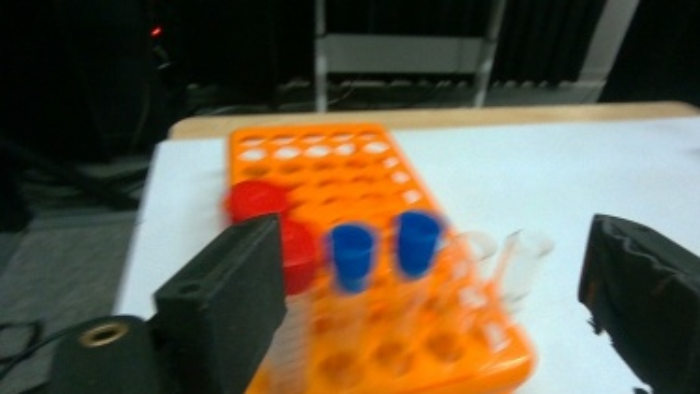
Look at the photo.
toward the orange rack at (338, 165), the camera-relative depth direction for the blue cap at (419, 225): farther
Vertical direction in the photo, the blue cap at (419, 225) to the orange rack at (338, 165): up.
